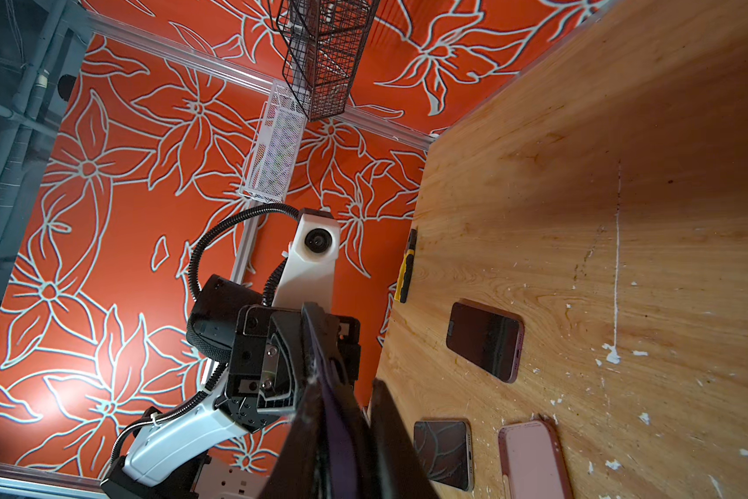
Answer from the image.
> If the pink case at (536, 478) were slid straight up to the top edge of the photo, would it still be in the left half?
no
> Suppose the picture is rotated 180 degrees. Which side of the gripper would the phone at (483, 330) then be on, left or right?
left
> Would the test x < width / 2 evaluate to true for the pink case at (536, 478)?
no
